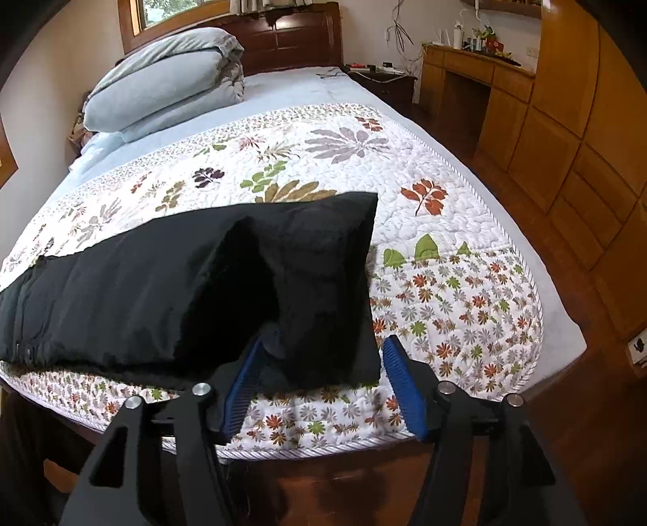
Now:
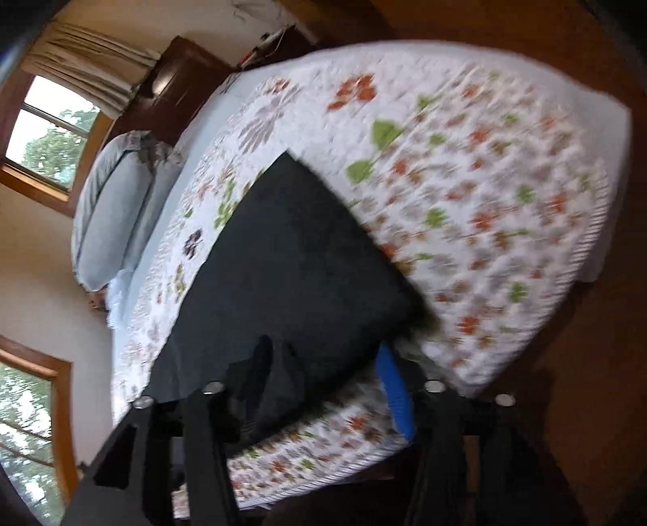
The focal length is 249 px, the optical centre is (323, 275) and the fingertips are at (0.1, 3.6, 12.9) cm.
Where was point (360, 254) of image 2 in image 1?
[361, 313]
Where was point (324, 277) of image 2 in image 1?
[331, 311]
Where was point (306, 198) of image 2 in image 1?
[351, 243]
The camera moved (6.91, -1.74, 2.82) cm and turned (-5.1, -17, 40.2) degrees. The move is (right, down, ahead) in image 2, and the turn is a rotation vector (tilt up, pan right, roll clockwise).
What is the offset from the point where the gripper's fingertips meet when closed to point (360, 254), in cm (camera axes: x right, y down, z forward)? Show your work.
Match in image 1: (361, 313)
Lens distortion: small
Without the rotation = (361, 313) rotated by (5.1, 17, -40.2) degrees = (446, 231)
Shift in x = 446 - 360 = 86 px
Pixels from centre = 446 - 323 = 123 px
Depth = (focal length · move right - pixels from centre · move ahead) / shift = (249 · 6.91 - 123 · 2.82) / 86 = (1720.59 - 346.86) / 86 = 1373.73 / 86 = 16.0 cm
Right of the camera = (x - centre x) · depth / focal length = (360 - 323) · 16.0 / 249 = 2.4 cm
Down from the camera = (y - centre y) · depth / focal length = (254 - 275) · 16.0 / 249 = -1.3 cm
From the fingertips = (right, down, depth) - fingertips = (2.4, -1.3, 16.0) - (0.1, 3.6, 12.9) = (2.3, -4.9, 3.1) cm
Is that point where the fingertips would close? no
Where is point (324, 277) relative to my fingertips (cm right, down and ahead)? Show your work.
Match in image 1: (331, 311)
Lens distortion: small
Without the rotation = (331, 311) rotated by (5.1, 17, -40.2) degrees = (417, 251)
Shift in x = 417 - 324 = 93 px
Pixels from centre = 417 - 323 = 94 px
Depth = (focal length · move right - pixels from centre · move ahead) / shift = (249 · 6.91 - 94 · 2.82) / 93 = (1720.59 - 265.08) / 93 = 1455.51 / 93 = 15.7 cm
Right of the camera = (x - centre x) · depth / focal length = (324 - 323) · 15.7 / 249 = 0.1 cm
Down from the camera = (y - centre y) · depth / focal length = (277 - 275) · 15.7 / 249 = 0.1 cm
From the fingertips = (right, down, depth) - fingertips = (0.1, 0.1, 15.7) - (0.1, 3.6, 12.9) = (0.0, -3.5, 2.8) cm
Is that point where the fingertips would close? no
